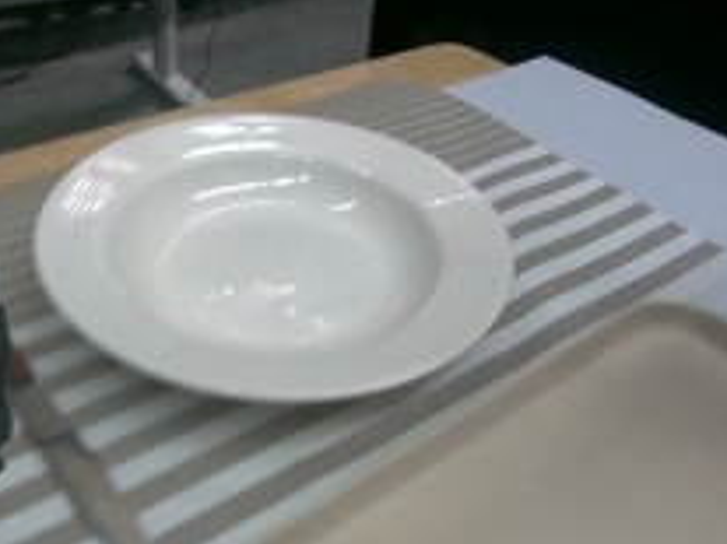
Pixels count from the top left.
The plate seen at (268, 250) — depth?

About 0.38 m.

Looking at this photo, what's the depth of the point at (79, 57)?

Looks like 1.98 m.

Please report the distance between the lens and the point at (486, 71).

Maybe 0.65 m.

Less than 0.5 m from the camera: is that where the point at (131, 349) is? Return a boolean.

true

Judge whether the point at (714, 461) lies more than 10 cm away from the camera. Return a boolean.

true

